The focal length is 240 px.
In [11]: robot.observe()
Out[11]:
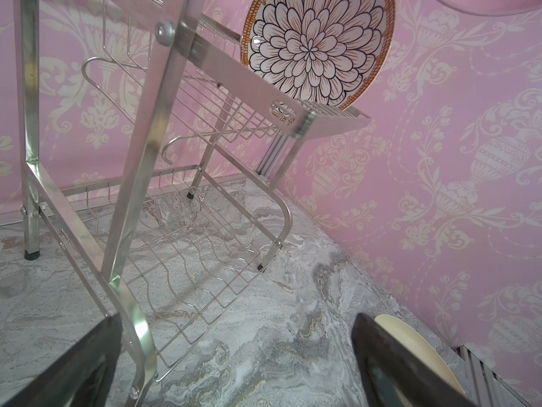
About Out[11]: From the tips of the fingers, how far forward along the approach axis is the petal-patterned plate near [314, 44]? 32.9 cm
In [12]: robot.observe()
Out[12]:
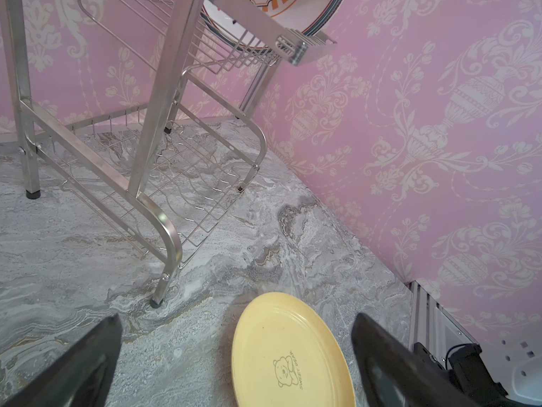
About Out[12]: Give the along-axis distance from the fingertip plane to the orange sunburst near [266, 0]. 31.7 cm
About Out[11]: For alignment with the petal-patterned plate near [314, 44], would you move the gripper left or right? Right
